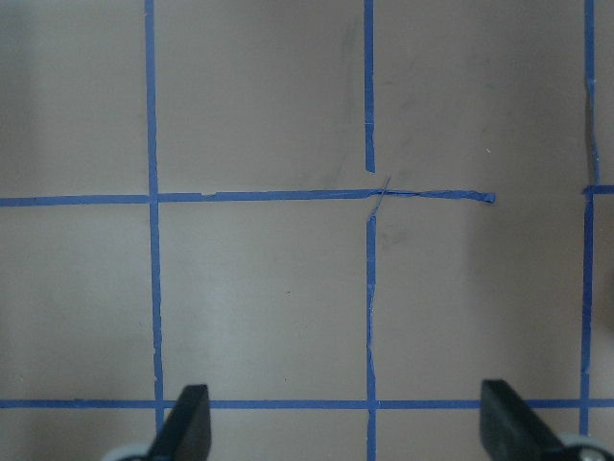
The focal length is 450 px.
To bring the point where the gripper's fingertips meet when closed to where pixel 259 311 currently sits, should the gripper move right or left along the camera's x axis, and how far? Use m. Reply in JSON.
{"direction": "left", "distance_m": 0.067}

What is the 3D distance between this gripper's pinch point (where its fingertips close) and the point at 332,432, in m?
0.389

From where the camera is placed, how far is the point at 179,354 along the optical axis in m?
0.510

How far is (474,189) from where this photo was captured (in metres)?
0.488

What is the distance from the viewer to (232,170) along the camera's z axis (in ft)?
1.628

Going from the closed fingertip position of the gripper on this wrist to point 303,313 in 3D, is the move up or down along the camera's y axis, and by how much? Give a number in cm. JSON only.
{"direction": "down", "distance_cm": 3.4}

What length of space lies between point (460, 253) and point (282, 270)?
199 millimetres

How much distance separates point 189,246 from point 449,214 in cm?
29.2

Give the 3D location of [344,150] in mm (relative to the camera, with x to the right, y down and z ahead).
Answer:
(40, -90, 491)

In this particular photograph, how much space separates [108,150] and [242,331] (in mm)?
253

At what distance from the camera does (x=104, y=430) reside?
519 millimetres

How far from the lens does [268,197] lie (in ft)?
1.629

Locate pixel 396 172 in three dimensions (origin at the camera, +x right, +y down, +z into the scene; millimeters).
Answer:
(97, -65, 490)

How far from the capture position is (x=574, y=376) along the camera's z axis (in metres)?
0.496

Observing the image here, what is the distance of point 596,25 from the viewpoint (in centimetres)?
47.3

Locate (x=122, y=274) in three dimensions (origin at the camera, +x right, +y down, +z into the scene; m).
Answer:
(-0.212, 0.048, 0.507)

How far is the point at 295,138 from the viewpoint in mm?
492

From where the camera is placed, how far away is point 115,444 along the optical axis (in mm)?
519

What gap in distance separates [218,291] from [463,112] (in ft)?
1.100

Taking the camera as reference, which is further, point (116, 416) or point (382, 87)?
point (116, 416)

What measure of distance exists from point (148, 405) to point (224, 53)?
1.341 ft

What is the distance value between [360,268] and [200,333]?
0.197 m

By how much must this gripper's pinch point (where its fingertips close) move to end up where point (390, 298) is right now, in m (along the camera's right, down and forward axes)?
(0.080, 0.016, 0.338)
